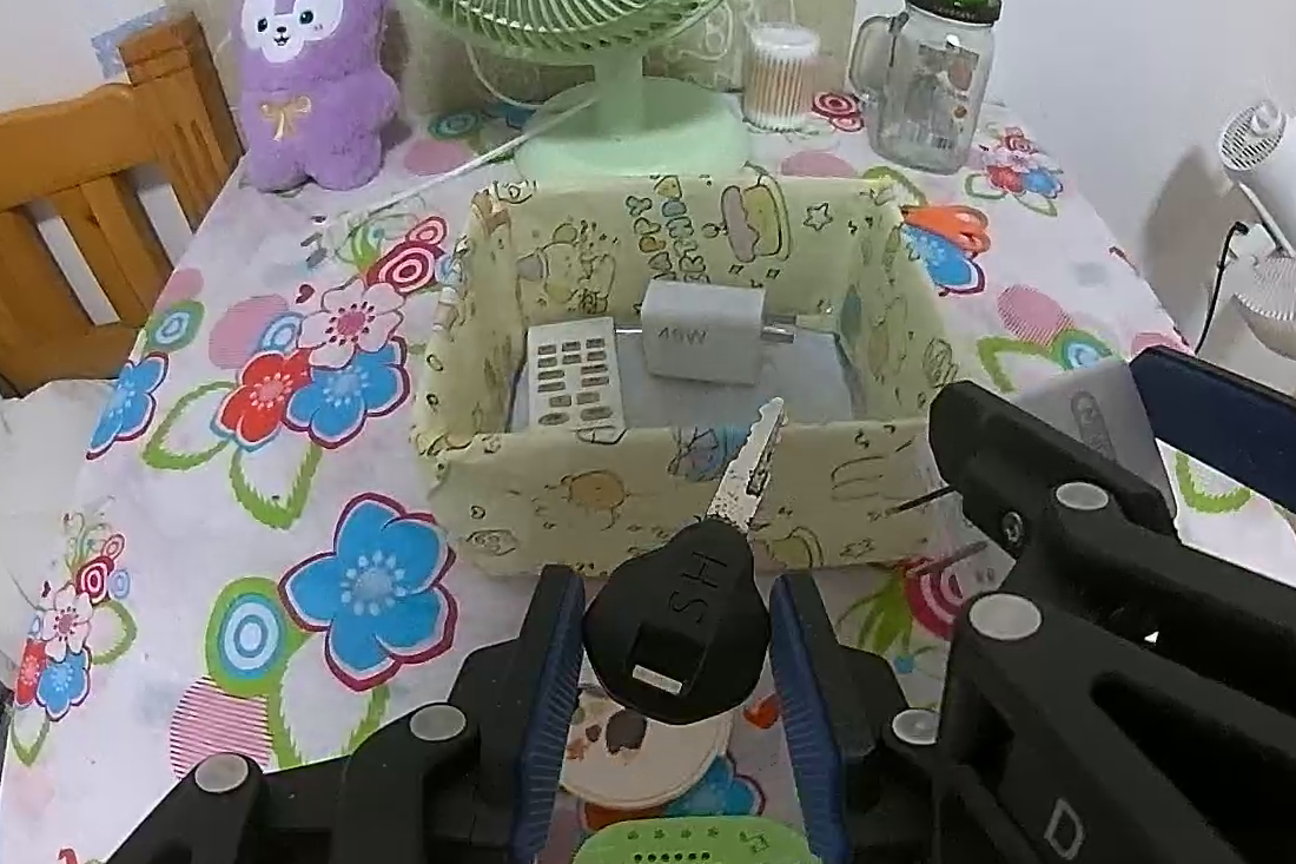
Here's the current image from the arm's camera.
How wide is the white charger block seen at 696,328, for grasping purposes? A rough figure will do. 6 centimetres.
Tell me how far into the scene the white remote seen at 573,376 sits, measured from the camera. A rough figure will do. 34 centimetres.
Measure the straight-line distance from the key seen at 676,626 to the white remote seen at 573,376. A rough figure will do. 23 centimetres.
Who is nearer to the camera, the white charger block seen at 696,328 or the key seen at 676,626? The key.
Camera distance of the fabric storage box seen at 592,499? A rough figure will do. 24 centimetres.
